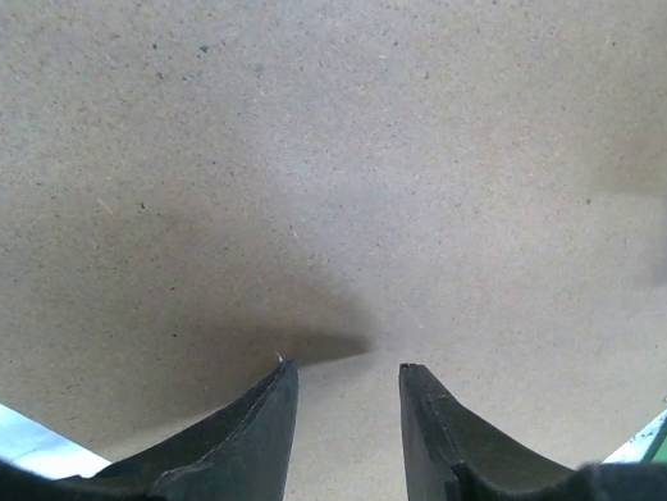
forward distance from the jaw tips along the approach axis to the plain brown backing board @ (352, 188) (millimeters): 29
